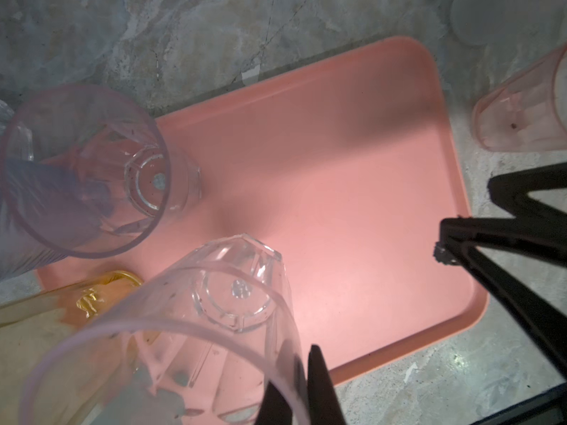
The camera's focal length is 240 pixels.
- If you measured straight from the point at 341,378 to the pink-red tumbler at 557,92 with a ruler, what would you get, in millimetres? Just the number.
= 275
- Tell me the distance from the viewpoint to the pink-red tumbler at 557,92. Report lengths in millimetres. Just the number.
= 151
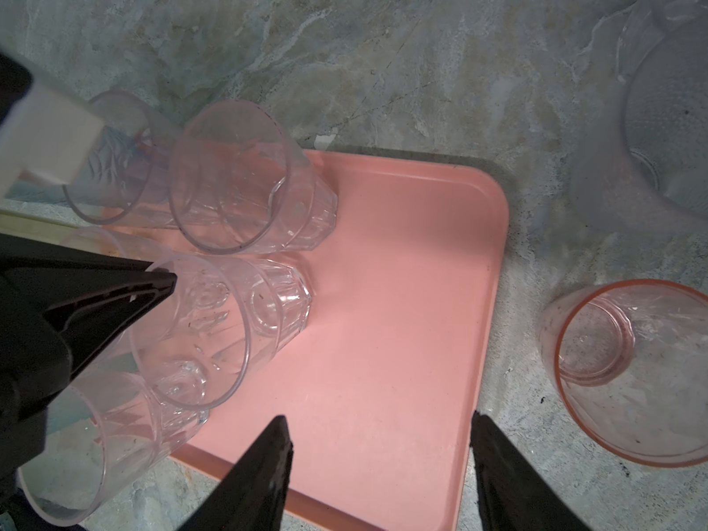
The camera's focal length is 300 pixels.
- If you measured straight from the point at 184,110 to the pink-red tumbler at 651,372 with a ruler, what would you get, in millimetres? Just the number.
= 430
- Tell me the distance from the viewpoint to the pink-red tumbler at 651,372. Report lengths in millimetres. Just the number.
= 167
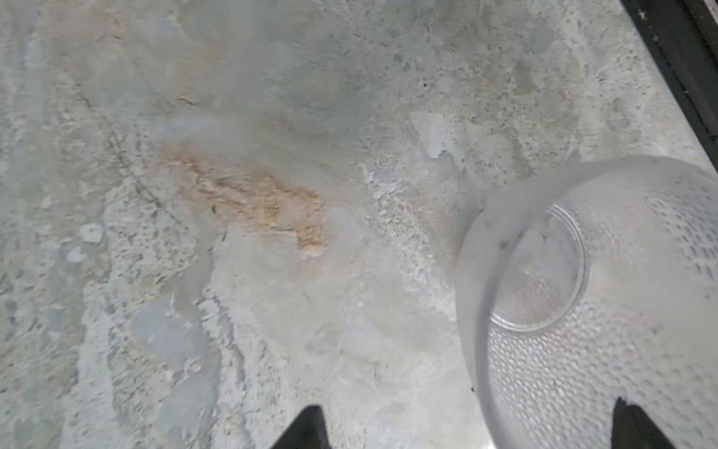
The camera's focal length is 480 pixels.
- If you measured straight from the point at 157,79 to the point at 94,285 with a ruler, what would you get, in millimetres? Just the number.
= 64
- Tell me the distance from the viewpoint to the point at 35,149. Report lengths in millimetres. Just the number.
= 172
